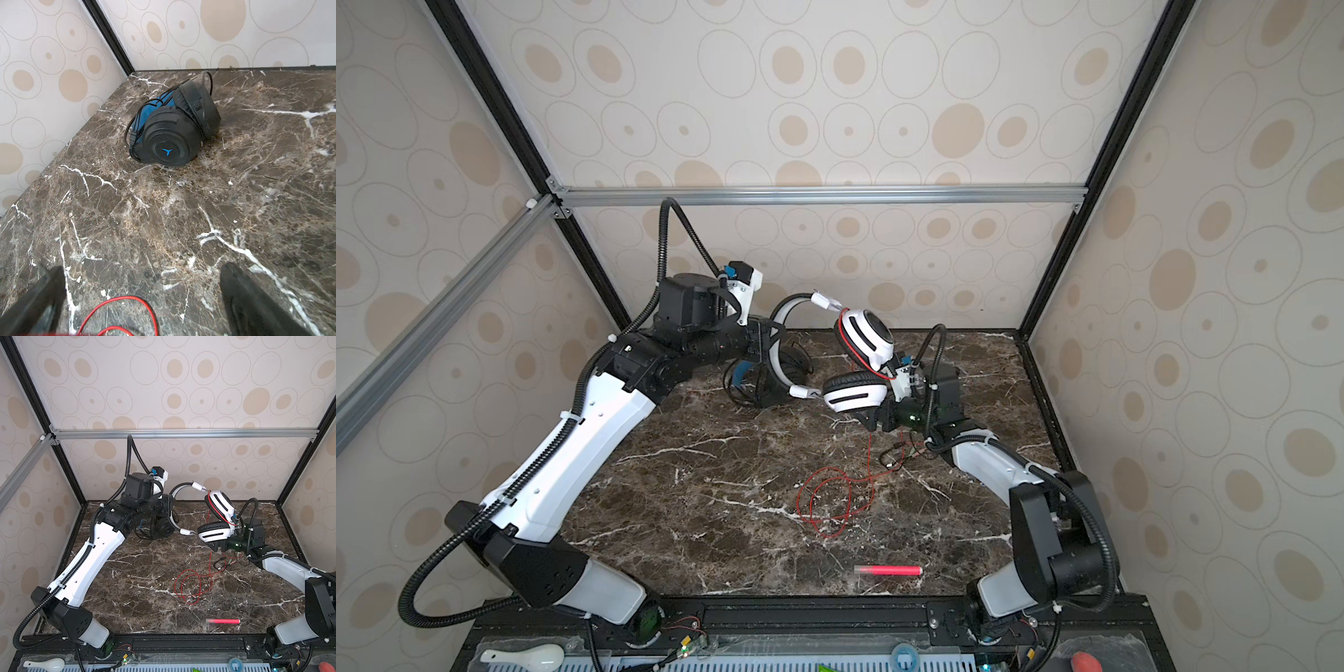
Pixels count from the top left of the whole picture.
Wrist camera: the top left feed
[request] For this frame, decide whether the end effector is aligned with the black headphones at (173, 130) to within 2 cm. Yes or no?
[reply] No.
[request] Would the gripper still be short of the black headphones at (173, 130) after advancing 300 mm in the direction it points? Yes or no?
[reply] No.
